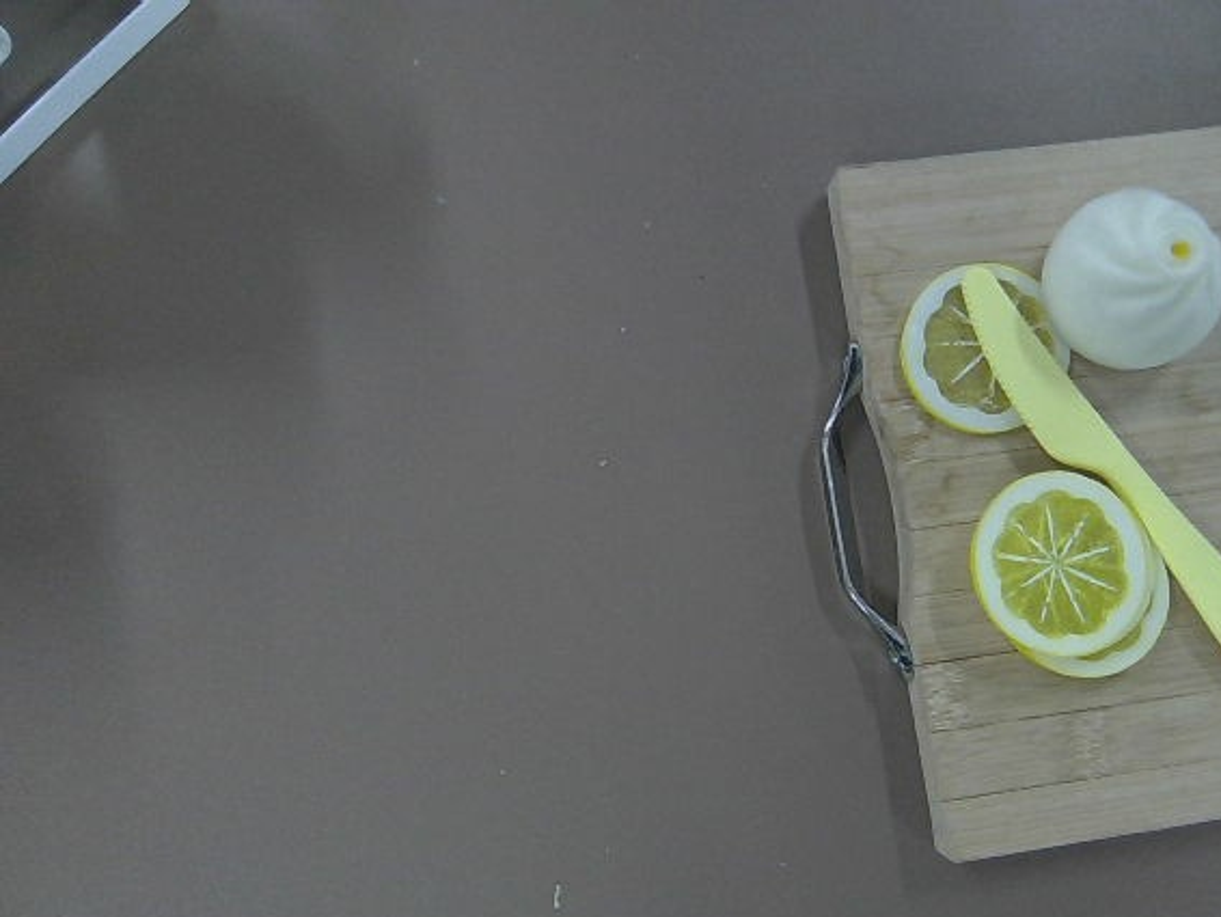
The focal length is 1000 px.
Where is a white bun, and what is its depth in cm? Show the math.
Position in the image: (1137, 279)
Endpoints: (1135, 188), (1135, 367)
Span in pixels = 367 - 188 = 179 px
Real span ~ 5.7 cm
Depth = focal length * real span / span in pixels = 1000 * 5.7 / 179 = 31.8 cm
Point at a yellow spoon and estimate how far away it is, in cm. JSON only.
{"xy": [1125, 475], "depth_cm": 33.3}
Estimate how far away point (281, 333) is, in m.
0.348
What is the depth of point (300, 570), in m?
0.339
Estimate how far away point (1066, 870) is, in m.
0.340
